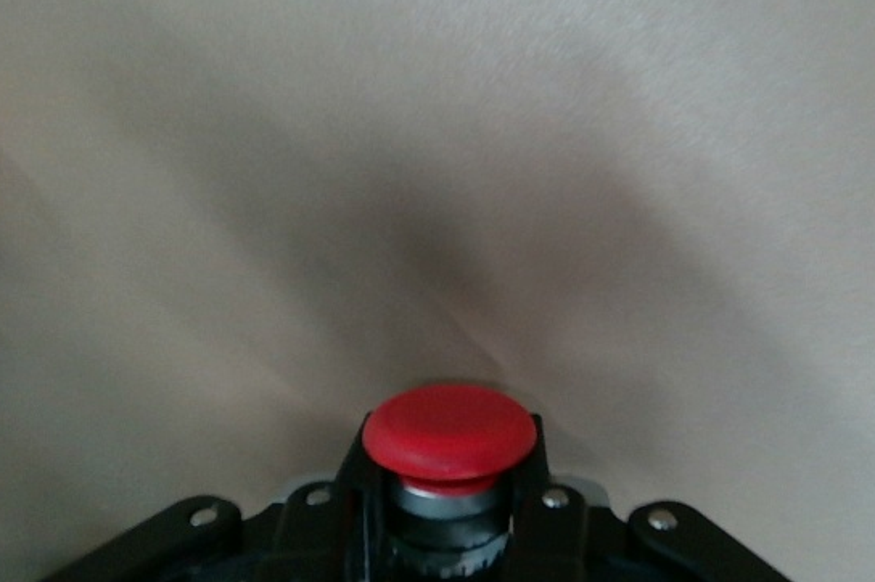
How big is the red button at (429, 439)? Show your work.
Actual size ~ 3.8 cm
Opposite edges: (364, 439), (534, 439)
Apparent size = 534 - 364 = 170 px
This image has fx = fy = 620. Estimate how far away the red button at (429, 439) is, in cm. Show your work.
Distance from the camera = focal length * actual size / apparent size = 620 * 3.8 / 170 = 13.9 cm
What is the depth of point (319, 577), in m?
0.09
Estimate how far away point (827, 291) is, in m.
0.15
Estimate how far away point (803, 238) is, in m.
0.15
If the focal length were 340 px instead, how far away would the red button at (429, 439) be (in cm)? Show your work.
Distance from the camera = focal length * actual size / apparent size = 340 * 3.8 / 170 = 7.6 cm
